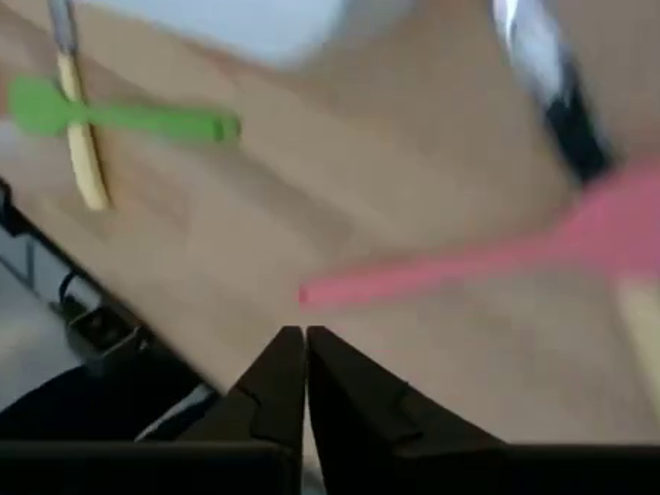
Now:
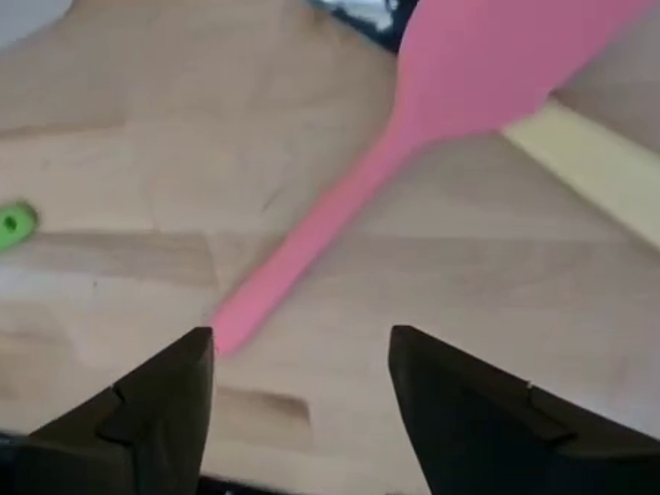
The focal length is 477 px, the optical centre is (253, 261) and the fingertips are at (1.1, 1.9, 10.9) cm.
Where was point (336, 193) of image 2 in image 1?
[470, 250]
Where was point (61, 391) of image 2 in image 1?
[149, 260]
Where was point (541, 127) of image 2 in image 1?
[643, 297]
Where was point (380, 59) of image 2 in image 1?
[568, 180]
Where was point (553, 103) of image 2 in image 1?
out of view
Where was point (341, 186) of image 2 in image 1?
[477, 248]
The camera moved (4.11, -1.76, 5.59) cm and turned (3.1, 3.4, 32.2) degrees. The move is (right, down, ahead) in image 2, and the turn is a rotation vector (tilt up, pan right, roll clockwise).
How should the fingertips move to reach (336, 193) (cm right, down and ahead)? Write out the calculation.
Match in image 1: (470, 250)
Lens distortion: small
Without the rotation = (470, 250) rotated by (-3.1, -3.4, -32.2) degrees = (406, 171)
Shift in x = 406 − 336 = 70 px
Pixels from centre = 406 − 253 = 153 px
Depth = (focal length × move right − pixels from centre × move ahead) ÷ shift = (477 × 4.11 − 153 × 5.59) ÷ 70 = (1960.47 − 855.27) ÷ 70 = 1105.2 ÷ 70 = 15.8 cm
Right of the camera = (x − centre x) × depth ÷ focal length = (336 − 253) × 15.8 ÷ 477 = 2.7 cm
Down from the camera = (y − centre y) × depth ÷ focal length = (193 − 261) × 15.8 ÷ 477 = -2.3 cm
From the fingertips = (right, down, depth) − fingertips = (2.7, -2.3, 15.8) − (1.1, 1.9, 10.9) = (1.6, -4.2, 4.9) cm
Between the fingers? no
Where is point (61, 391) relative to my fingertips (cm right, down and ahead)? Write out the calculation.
Match in image 1: (149, 260)
Lens distortion: small
Without the rotation = (149, 260) rotated by (-3.1, -3.4, -32.2) degrees = (143, 349)
Shift in x = 143 − 61 = 82 px
Pixels from centre = 143 − 253 = -110 px
Depth = (focal length × move right − pixels from centre × move ahead) ÷ shift = (477 × 4.11 − (-110) × 5.59) ÷ 82 = (1960.47 − (-614.9)) ÷ 82 = 2575.37 ÷ 82 = 31.4 cm
Right of the camera = (x − centre x) × depth ÷ focal length = (61 − 253) × 31.4 ÷ 477 = -12.6 cm
Down from the camera = (y − centre y) × depth ÷ focal length = (391 − 261) × 31.4 ÷ 477 = 8.6 cm
From the fingertips = (right, down, depth) − fingertips = (-12.6, 8.6, 31.4) − (1.1, 1.9, 10.9) = (-13.7, 6.7, 20.5) cm
Between the fingers? no
